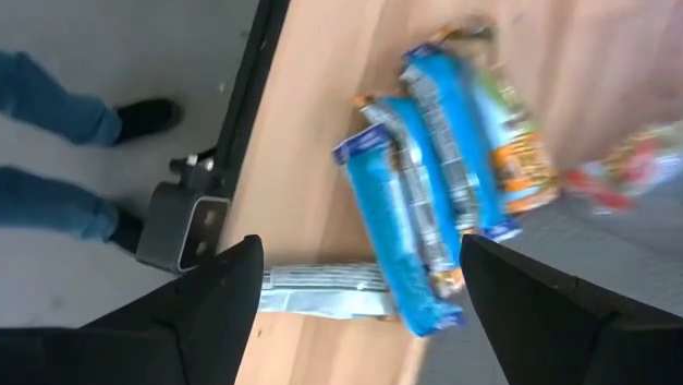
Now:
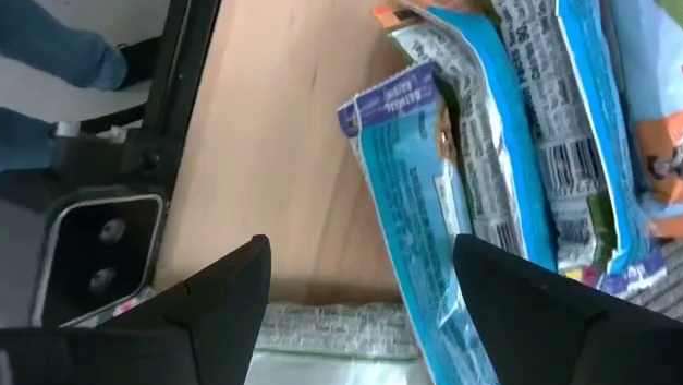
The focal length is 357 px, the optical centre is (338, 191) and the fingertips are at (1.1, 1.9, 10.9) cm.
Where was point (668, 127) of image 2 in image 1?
[503, 153]
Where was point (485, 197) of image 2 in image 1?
[414, 191]
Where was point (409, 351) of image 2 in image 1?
[381, 286]
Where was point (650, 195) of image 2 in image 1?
[502, 189]
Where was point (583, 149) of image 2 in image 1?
[461, 164]
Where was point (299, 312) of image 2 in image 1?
[314, 266]
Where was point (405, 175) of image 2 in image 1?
[373, 181]
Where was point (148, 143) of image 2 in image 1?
[219, 172]
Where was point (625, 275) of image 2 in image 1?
[493, 229]
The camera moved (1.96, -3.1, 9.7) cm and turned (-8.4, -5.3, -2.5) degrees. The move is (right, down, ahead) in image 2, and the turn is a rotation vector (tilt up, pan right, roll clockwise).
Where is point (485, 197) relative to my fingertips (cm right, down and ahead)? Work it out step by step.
Match in image 1: (414, 191)
Lens distortion: small
Without the rotation = (414, 191) rotated by (8.4, 5.3, 2.5) degrees = (451, 142)
Disparity in y = 142 − 197 = -55 px
Pixels from centre = 142 − 191 = -49 px
Depth = (focal length × move down − pixels from centre × move ahead) / disparity = (357 × (-3.1) − (-49) × 9.7) / (-55) = (-1106.7 − (-475.3)) / (-55) = -631.4 / (-55) = 11.5 cm
Right of the camera = (x − centre x) × depth / focal length = (485 − 338) × 11.5 / 357 = 4.7 cm
Down from the camera = (y − centre y) × depth / focal length = (197 − 191) × 11.5 / 357 = 0.2 cm
Offset = (right, down, depth) − fingertips = (4.7, 0.2, 11.5) − (1.1, 1.9, 10.9) = (3.6, -1.7, 0.6) cm
If I closed now, would that point be between the fingertips? maybe
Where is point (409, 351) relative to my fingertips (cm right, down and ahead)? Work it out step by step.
Match in image 1: (381, 286)
Lens distortion: small
Without the rotation = (381, 286) rotated by (8.4, 5.3, 2.5) degrees = (410, 235)
Disparity in y = 235 − 351 = -116 px
Pixels from centre = 235 − 191 = 44 px
Depth = (focal length × move down − pixels from centre × move ahead) / disparity = (357 × (-3.1) − 44 × 9.7) / (-116) = (-1106.7 − 426.8) / (-116) = -1533.5 / (-116) = 13.2 cm
Right of the camera = (x − centre x) × depth / focal length = (409 − 338) × 13.2 / 357 = 2.6 cm
Down from the camera = (y − centre y) × depth / focal length = (351 − 191) × 13.2 / 357 = 5.9 cm
Offset = (right, down, depth) − fingertips = (2.6, 5.9, 13.2) − (1.1, 1.9, 10.9) = (1.5, 4.0, 2.3) cm
If I closed now, would that point be between the fingertips? no
